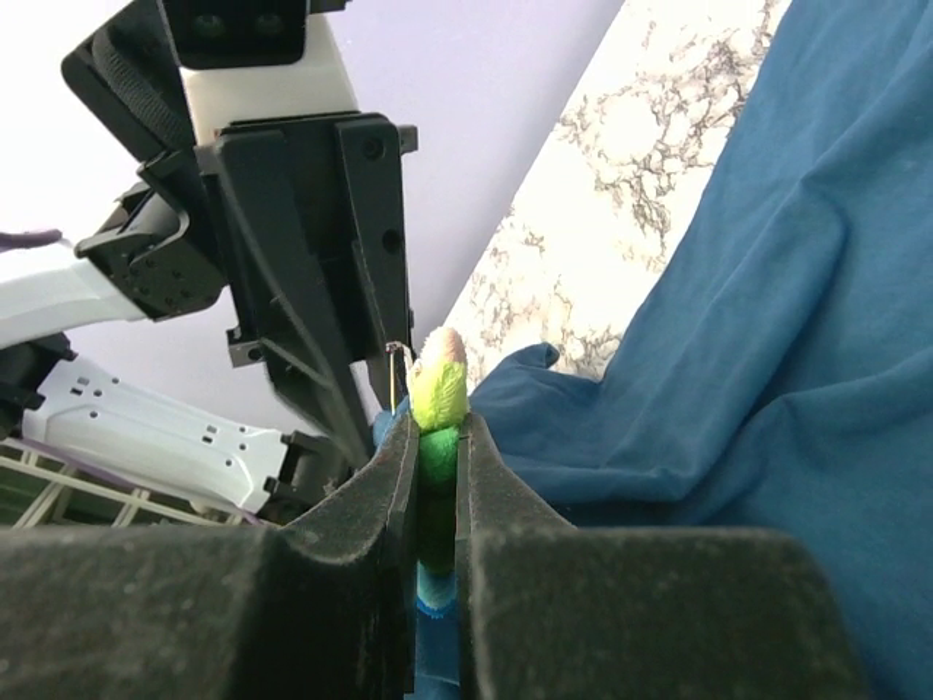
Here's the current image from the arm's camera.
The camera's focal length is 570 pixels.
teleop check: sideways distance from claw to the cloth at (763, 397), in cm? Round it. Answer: Close to 12 cm to the right.
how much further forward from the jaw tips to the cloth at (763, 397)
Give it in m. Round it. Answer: 0.05 m more.
